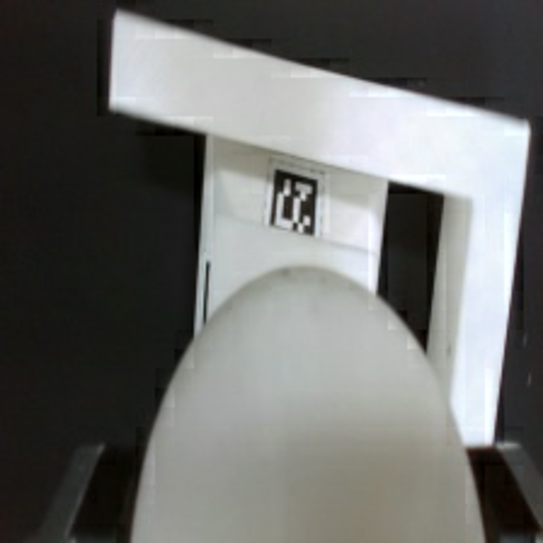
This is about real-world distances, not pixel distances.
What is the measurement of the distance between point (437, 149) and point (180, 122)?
0.104 meters

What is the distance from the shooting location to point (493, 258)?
158mm

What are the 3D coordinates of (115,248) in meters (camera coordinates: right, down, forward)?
(-0.080, -0.005, 0.192)

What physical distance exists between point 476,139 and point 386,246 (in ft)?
0.159

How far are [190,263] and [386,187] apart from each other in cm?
9.6

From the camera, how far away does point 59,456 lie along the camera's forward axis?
20.3cm

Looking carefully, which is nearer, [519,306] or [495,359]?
[495,359]

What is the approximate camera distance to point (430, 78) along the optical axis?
0.594 feet

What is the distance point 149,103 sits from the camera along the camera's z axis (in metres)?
0.155

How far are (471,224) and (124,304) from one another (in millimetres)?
162

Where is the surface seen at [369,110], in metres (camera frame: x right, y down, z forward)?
(0.038, -0.035, 0.153)

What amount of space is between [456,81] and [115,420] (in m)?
0.194

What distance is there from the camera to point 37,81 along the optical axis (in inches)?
7.34

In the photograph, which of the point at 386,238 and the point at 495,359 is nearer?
the point at 495,359

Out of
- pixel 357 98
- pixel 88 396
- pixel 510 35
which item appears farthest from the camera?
pixel 88 396

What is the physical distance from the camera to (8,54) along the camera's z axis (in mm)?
186

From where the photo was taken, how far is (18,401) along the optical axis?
20.1 centimetres

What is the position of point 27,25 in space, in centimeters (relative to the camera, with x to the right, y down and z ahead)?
(-11.9, -6.6, 18.4)

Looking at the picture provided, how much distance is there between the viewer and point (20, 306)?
196 millimetres

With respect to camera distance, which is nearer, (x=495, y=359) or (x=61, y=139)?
(x=495, y=359)

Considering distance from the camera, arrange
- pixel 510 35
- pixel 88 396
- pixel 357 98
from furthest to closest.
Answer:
pixel 88 396 > pixel 510 35 > pixel 357 98

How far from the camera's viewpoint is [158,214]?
190 millimetres

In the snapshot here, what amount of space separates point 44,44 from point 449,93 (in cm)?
19.4
